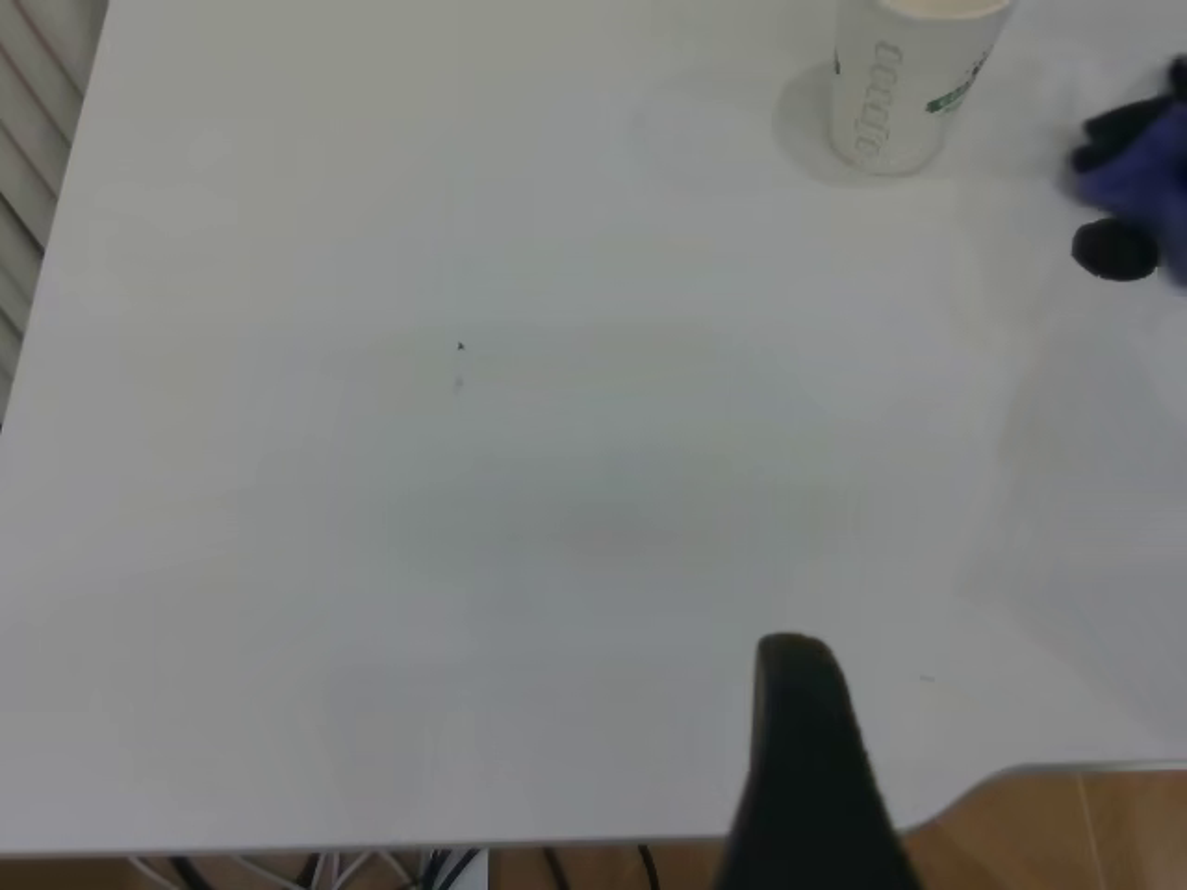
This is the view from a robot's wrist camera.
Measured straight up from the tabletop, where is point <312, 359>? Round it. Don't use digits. zero centimetres
